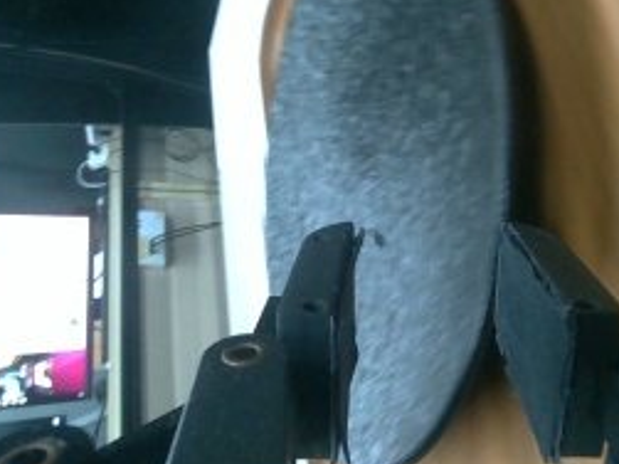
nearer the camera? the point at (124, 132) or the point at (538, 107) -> It looks like the point at (538, 107) is nearer.
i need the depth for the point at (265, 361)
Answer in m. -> About 0.07 m.
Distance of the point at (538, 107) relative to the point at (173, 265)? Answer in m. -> They're about 1.58 m apart.
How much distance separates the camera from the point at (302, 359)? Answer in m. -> Its depth is about 0.08 m.
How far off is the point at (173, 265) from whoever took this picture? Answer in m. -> I'd say 1.64 m.
